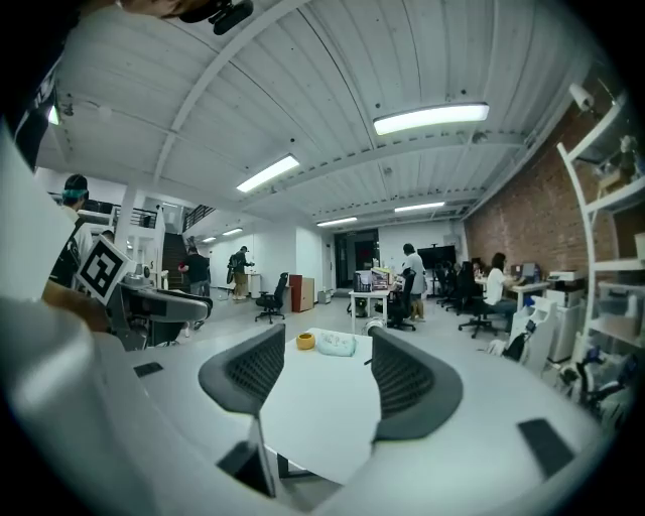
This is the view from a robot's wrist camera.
### What depth does the camera see pixel column 335, row 301 at?
1) 5.00 m 2) 10.21 m
1

### How far away from the viewer does the pouch at pixel column 338, row 345 sit?
1) 1.86 m 2) 0.67 m 3) 1.11 m
2

### Would pixel column 431, row 216 be more than 2 m from the camera in this shot?
1) No 2) Yes
2

